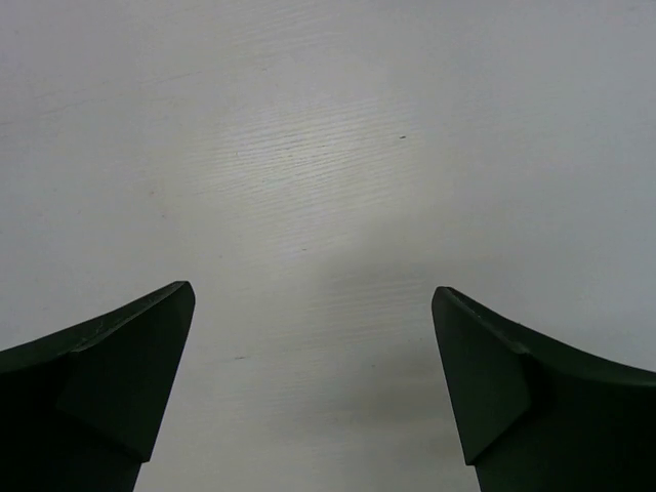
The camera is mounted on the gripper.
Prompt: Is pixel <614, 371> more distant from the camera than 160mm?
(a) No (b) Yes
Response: a

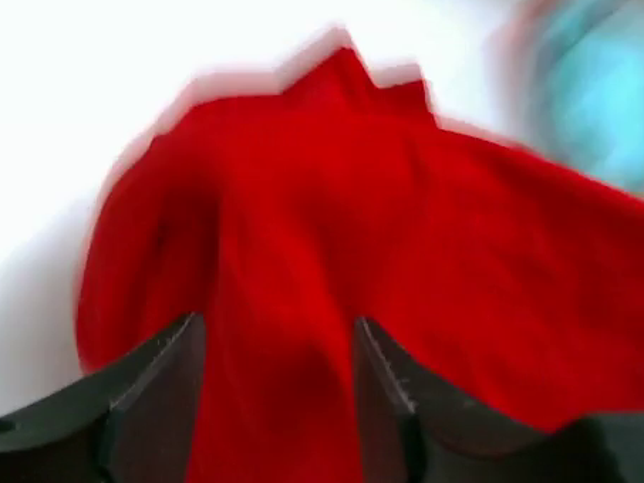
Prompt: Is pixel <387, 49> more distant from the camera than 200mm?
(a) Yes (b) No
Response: a

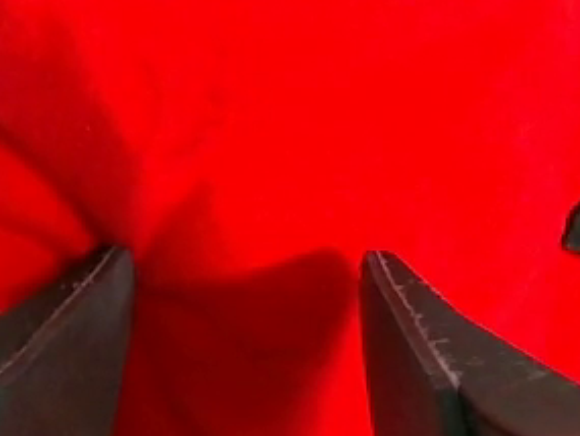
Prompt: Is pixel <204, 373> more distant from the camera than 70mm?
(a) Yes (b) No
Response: a

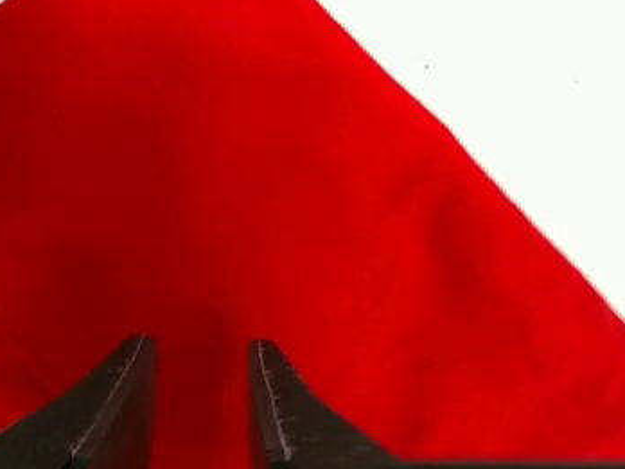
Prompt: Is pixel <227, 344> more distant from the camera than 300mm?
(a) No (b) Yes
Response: a

